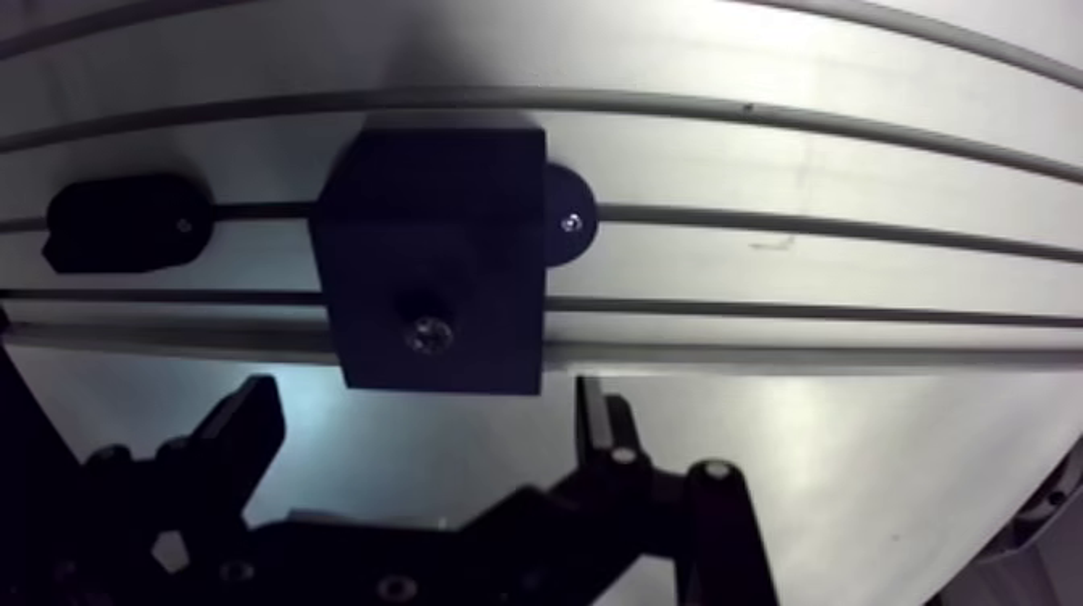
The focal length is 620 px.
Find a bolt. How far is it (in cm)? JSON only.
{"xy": [431, 336], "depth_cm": 20.4}
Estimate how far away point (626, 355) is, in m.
0.305
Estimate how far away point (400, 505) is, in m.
0.384
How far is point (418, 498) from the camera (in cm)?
37.9
